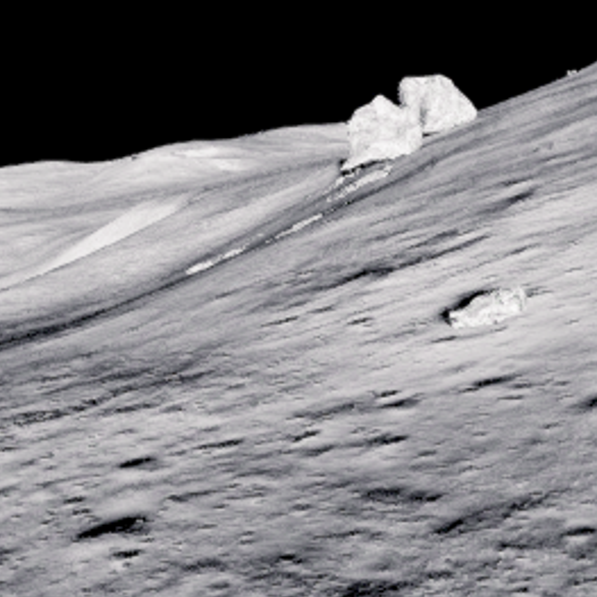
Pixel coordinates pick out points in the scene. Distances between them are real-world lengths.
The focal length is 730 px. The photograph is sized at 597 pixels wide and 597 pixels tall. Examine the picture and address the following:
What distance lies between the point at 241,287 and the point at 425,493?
69.2ft

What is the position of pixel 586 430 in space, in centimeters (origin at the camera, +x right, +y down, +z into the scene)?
(495, 236, 1331)

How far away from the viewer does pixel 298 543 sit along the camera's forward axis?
39.0 feet

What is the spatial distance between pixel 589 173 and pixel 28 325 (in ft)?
142

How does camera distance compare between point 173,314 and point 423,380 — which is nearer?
point 423,380

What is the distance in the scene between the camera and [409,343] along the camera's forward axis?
781 inches

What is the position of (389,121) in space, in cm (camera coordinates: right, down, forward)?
(787, -1591, 6951)

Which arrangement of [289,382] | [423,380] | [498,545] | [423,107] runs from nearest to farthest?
[498,545]
[423,380]
[289,382]
[423,107]

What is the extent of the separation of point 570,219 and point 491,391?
1219 cm

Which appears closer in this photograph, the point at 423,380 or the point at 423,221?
the point at 423,380

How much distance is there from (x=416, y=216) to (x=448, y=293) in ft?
37.9

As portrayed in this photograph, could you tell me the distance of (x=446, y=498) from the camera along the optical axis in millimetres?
12289

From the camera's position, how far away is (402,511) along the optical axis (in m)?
12.2

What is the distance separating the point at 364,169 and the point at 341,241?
120ft

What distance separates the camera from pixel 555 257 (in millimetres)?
22870

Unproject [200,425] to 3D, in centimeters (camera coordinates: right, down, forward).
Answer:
(-256, 331, 1834)

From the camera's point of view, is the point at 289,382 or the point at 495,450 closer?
the point at 495,450

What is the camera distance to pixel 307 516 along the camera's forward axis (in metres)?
12.7

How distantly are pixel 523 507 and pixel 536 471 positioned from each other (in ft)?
3.51

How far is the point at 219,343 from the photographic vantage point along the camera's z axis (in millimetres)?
25227

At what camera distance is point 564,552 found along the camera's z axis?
33.7 feet

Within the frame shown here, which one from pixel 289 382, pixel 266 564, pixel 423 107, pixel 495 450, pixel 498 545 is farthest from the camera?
pixel 423 107

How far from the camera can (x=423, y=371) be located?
17879 millimetres
